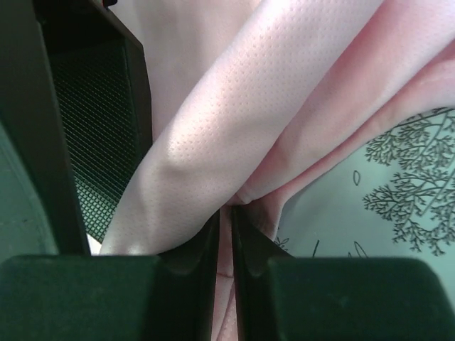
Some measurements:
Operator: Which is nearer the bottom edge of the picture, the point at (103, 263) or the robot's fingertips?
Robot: the point at (103, 263)
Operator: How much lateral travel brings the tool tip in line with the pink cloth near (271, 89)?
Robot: right by 1.4 cm
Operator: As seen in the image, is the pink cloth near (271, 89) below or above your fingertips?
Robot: above
